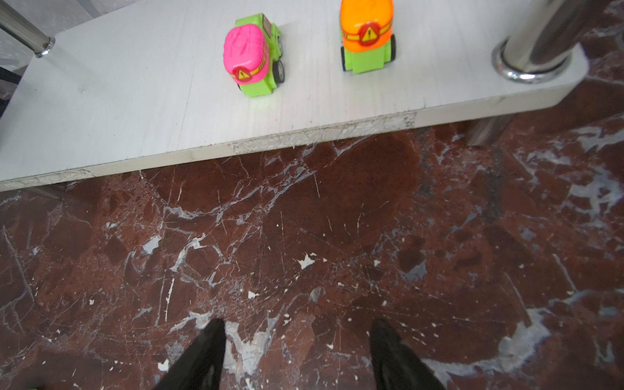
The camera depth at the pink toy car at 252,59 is 5 inches.
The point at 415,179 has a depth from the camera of 7 inches.
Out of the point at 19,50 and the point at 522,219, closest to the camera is the point at 522,219.
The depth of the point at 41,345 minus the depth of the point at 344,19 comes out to 4 inches.
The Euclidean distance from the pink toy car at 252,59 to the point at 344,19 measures 2 inches.
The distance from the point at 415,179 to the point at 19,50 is 30 inches.
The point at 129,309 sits 8 inches from the camera.
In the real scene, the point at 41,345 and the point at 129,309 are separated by 4 inches, point to point.
